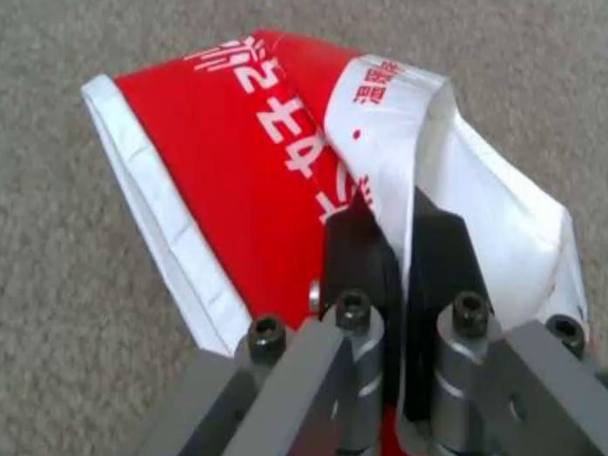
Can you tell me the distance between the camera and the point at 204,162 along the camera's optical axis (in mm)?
160

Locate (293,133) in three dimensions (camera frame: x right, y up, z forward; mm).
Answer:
(-4, 28, 165)

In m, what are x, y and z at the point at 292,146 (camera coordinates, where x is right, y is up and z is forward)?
(-0.004, 0.024, 0.163)

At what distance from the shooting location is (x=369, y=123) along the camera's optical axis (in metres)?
0.14

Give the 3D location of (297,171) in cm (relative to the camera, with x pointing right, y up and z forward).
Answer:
(-0.2, 1.6, 15.9)

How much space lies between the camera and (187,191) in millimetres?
155

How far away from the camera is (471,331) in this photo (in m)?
0.09

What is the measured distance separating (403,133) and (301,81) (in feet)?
0.17

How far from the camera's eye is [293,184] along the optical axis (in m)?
0.16

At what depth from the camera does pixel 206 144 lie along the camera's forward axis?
161mm

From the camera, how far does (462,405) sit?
90 millimetres

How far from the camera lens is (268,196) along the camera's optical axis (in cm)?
15.7

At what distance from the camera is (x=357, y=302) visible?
9.8 centimetres
